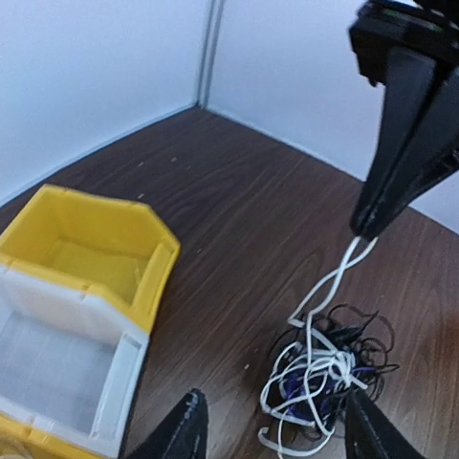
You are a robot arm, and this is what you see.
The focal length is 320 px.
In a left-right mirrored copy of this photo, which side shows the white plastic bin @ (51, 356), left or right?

Right

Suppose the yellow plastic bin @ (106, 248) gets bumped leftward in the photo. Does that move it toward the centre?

No

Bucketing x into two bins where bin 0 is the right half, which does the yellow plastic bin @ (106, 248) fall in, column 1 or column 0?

Column 1

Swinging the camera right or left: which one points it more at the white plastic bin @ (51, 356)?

Left

